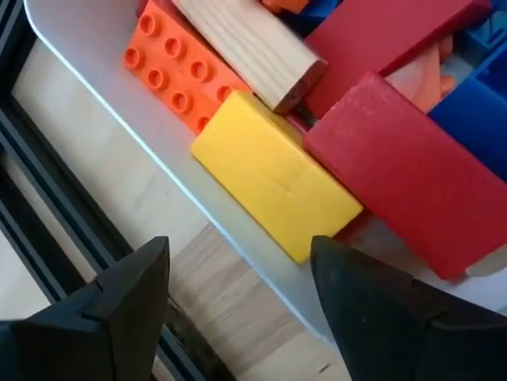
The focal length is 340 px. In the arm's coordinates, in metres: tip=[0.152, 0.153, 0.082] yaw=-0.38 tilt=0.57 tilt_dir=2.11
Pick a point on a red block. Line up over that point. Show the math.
Red block: at (417, 179)
Spot straight below the gripper: (244, 251)
Gap right in the picture: about 0.049 m
Gap up in the picture: about 0.023 m
Picture right, in the arm's axes = (cos(yaw), sin(yaw)) = (cos(-0.38), sin(-0.38)) = (0.929, -0.371)
Picture up, in the arm's axes = (-sin(yaw), cos(yaw)) = (0.371, 0.929)
Move = gap right * picture right + gap up * picture up = 0.049 * (0.929, -0.371) + 0.023 * (0.371, 0.929) = (0.054, 0.003) m
New position = tip + move = (0.152, 0.153) + (0.054, 0.003) = (0.206, 0.156) m
Distance to move = sqrt(0.054^2 + 0.003^2) = 0.054 m
Lined up to begin with (within 0.02 m)? 0.054 >= 0.02, so no
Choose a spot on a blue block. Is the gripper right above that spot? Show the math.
Blue block: at (490, 112)
Spot straight below the gripper: (244, 251)
Gap right in the picture: about 0.067 m
Gap up in the picture: about 0.041 m
Picture right, in the arm's axes = (cos(yaw), sin(yaw)) = (cos(-0.38), sin(-0.38)) = (0.929, -0.371)
Picture up, in the arm's axes = (-sin(yaw), cos(yaw)) = (0.371, 0.929)
Move = gap right * picture right + gap up * picture up = 0.067 * (0.929, -0.371) + 0.041 * (0.371, 0.929) = (0.077, 0.013) m
New position = tip + move = (0.152, 0.153) + (0.077, 0.013) = (0.229, 0.166) m
Distance to move = sqrt(0.077^2 + 0.013^2) = 0.078 m
Lined up (within 0.02 m)? 0.078 >= 0.02, so no
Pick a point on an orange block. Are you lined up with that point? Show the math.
Orange block: at (170, 59)
Spot straight below the gripper: (244, 251)
Gap right in the picture: about -0.041 m
Gap up in the picture: about 0.075 m
Picture right, in the arm's axes = (cos(yaw), sin(yaw)) = (cos(-0.38), sin(-0.38)) = (0.929, -0.371)
Picture up, in the arm's axes = (-sin(yaw), cos(yaw)) = (0.371, 0.929)
Move = gap right * picture right + gap up * picture up = -0.041 * (0.929, -0.371) + 0.075 * (0.371, 0.929) = (-0.010, 0.085) m
New position = tip + move = (0.152, 0.153) + (-0.010, 0.085) = (0.142, 0.238) m
Distance to move = sqrt((-0.010)^2 + 0.085^2) = 0.086 m
Lined up (within 0.02 m)? 0.086 >= 0.02, so no
